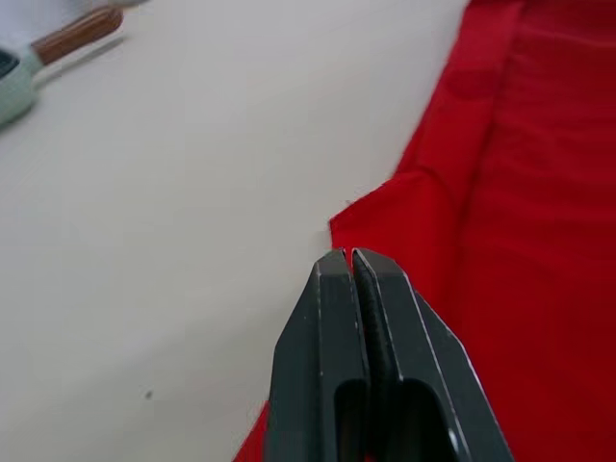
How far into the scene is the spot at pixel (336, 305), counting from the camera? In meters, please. roughly 0.067 m
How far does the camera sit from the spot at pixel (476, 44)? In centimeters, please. roughly 20.2 cm
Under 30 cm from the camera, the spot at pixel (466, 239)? yep
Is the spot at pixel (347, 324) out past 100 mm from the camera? nope
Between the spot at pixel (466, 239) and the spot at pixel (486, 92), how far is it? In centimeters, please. roughly 8.4 cm
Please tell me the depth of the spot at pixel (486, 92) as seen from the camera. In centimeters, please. roughly 17.5 cm
